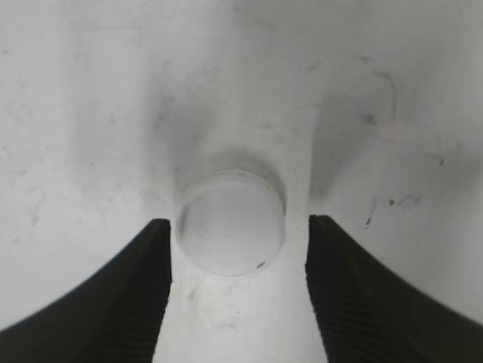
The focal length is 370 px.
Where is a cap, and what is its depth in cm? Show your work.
Location: (230, 222)
Edges: (197, 265), (272, 187)
Apparent size = √((272 - 197)² + (265 - 187)²) = 108 px
Real size ≈ 3.9 cm
Distance from the camera = focal length × real size / apparent size = 370 × 3.9 / 108 = 13.4 cm
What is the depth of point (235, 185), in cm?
12.5
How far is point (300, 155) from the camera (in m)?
0.129
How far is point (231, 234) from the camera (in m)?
0.129
